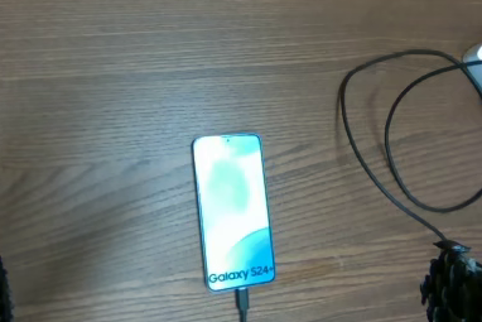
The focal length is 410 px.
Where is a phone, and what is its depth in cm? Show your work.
Location: (227, 154)
Edge pixels: (225, 135), (241, 287)
Size in pixels = √((241 - 225)² + (287 - 135)²) = 153 px
Actual size ≈ 15.8 cm
Depth = focal length · actual size / size in pixels = 410 · 15.8 / 153 = 42.3 cm
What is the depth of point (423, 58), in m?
0.53
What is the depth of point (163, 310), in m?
0.41
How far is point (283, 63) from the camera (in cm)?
47.8
